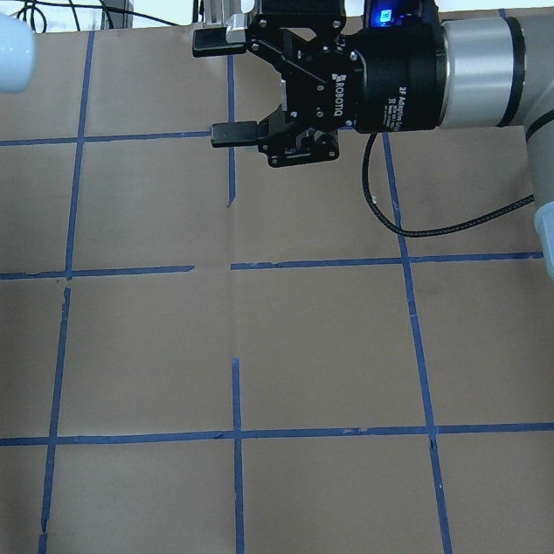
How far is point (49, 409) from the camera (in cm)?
81.1
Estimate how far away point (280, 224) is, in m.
0.907
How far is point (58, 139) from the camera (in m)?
0.995
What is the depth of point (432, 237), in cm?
88.7
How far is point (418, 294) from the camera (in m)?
0.851
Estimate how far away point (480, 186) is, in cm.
91.3
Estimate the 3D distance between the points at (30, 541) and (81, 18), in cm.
95.4
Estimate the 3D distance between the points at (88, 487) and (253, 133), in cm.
50.5
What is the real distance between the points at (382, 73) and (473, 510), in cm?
56.1
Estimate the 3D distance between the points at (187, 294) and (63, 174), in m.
0.289
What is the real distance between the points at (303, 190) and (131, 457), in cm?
46.3
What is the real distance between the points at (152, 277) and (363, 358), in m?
0.316
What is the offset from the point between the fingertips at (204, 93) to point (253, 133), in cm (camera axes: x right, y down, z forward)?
3.9, 2.4, 3.1
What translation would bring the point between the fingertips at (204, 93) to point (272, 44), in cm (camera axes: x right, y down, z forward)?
4.7, -1.7, -5.4
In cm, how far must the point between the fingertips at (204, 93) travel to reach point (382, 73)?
13.3
